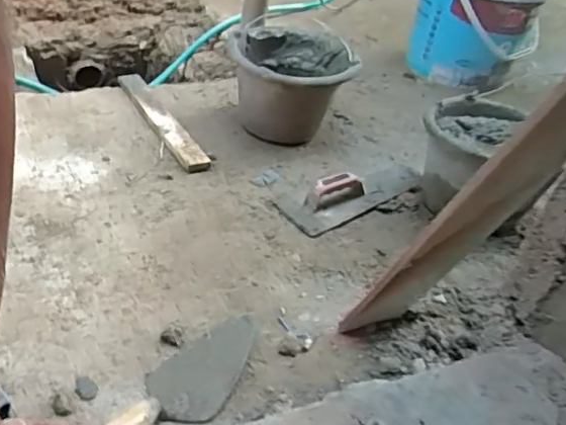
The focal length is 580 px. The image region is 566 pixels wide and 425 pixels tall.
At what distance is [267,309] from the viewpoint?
0.795 m

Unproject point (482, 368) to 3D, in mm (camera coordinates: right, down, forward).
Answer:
(151, 120, 482)

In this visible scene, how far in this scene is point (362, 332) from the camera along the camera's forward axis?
0.783m

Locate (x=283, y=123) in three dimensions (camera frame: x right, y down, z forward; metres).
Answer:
(-0.003, -0.169, 1.122)

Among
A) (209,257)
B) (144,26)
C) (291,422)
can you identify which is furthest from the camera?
(144,26)

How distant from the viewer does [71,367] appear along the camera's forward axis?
64.5cm

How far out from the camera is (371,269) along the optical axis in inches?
35.36

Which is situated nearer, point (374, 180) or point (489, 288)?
point (489, 288)

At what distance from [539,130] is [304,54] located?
2.517 ft

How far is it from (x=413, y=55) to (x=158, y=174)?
94.0cm

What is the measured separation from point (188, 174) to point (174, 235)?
0.168 m

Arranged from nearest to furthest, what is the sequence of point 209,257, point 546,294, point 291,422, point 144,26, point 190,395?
point 291,422 → point 546,294 → point 190,395 → point 209,257 → point 144,26

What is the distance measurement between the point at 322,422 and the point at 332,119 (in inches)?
37.93

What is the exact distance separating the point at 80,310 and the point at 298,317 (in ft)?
0.937

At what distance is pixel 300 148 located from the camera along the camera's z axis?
1.171 meters

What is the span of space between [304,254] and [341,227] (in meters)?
0.117

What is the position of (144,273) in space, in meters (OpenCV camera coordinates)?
(-0.195, 0.086, 0.796)

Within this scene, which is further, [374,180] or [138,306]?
[374,180]

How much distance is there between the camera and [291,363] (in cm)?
71.7

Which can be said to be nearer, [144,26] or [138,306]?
[138,306]

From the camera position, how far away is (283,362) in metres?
0.716

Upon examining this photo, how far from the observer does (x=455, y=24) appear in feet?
4.796

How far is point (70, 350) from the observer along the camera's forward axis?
0.663m
